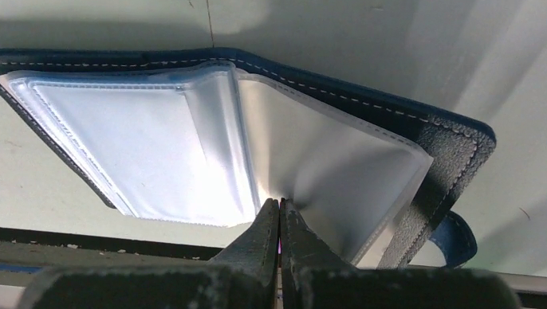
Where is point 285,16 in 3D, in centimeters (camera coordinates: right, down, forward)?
(0.3, -3.7, 9.4)

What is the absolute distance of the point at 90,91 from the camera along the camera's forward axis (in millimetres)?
109

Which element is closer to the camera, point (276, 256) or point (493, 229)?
point (276, 256)

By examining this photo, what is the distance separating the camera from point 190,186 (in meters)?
0.15

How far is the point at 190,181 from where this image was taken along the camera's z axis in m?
0.15

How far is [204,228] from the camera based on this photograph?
0.21 meters

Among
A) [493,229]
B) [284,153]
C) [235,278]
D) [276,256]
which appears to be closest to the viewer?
[235,278]

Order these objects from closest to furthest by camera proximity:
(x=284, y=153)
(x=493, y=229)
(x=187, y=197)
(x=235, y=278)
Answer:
(x=235, y=278) < (x=284, y=153) < (x=187, y=197) < (x=493, y=229)

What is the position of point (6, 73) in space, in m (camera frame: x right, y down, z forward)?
(-0.085, -0.026, 0.111)

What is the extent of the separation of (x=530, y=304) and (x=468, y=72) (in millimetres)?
244

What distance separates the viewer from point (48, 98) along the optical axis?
0.11 meters

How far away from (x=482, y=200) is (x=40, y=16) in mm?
183

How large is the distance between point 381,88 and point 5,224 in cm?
25.4

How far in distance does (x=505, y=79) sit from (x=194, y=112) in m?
0.10

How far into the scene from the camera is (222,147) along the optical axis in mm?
127

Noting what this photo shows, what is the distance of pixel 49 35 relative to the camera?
10.5 centimetres

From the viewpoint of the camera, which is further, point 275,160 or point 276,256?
point 275,160

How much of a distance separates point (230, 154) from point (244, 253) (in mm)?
51

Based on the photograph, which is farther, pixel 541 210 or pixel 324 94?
pixel 541 210

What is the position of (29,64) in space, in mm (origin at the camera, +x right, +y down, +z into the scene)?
(-76, -28, 109)

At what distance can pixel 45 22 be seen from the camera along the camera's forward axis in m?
0.10

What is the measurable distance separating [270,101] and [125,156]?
0.217 ft

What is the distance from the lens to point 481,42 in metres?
0.09
